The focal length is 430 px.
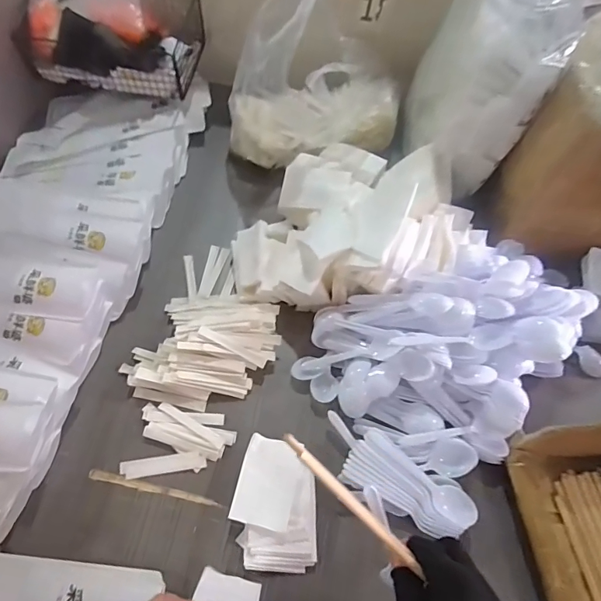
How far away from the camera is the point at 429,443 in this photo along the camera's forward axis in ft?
1.618

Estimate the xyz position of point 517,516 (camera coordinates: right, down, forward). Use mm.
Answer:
(228, 232, 473)

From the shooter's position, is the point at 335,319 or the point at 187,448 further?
the point at 335,319

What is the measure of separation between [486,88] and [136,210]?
470mm

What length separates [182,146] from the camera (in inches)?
28.48

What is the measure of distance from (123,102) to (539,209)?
26.42 inches

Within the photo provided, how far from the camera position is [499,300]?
1.687ft

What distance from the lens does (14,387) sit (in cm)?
45.3

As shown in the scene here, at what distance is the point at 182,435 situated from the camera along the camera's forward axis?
1.587ft

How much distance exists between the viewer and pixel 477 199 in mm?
712

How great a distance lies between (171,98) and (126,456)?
574 mm

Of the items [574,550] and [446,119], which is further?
[446,119]

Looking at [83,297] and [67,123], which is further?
[67,123]

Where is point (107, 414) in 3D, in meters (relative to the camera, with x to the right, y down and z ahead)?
(-0.236, 0.139, 0.494)

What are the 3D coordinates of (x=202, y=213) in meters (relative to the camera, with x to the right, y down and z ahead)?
(-0.158, -0.136, 0.685)

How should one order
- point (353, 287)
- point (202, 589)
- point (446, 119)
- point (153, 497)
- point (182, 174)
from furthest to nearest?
point (182, 174) > point (446, 119) > point (353, 287) > point (153, 497) > point (202, 589)

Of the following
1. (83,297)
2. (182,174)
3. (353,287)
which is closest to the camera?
(83,297)

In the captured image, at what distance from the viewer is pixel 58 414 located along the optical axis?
46.2 cm

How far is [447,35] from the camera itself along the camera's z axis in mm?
672

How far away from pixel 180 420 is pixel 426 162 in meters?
0.482

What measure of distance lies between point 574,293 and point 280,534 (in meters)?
0.411

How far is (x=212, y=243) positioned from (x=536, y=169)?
436mm

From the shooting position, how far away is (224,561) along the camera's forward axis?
42.3cm
